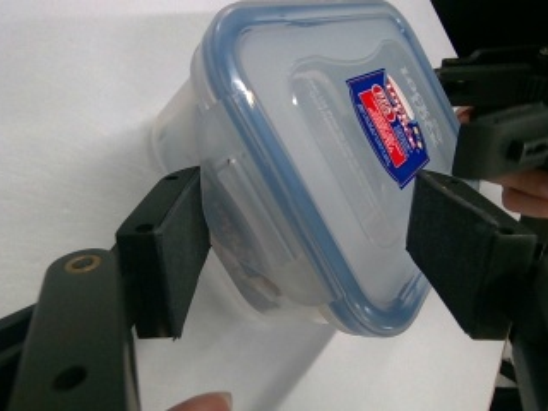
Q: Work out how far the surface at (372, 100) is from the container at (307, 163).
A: It's about 4.4 centimetres.
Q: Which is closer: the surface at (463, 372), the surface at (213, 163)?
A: I'd say the surface at (213, 163).
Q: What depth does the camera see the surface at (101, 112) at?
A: About 11.4 centimetres.
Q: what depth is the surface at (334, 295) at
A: It's 8.5 centimetres away.
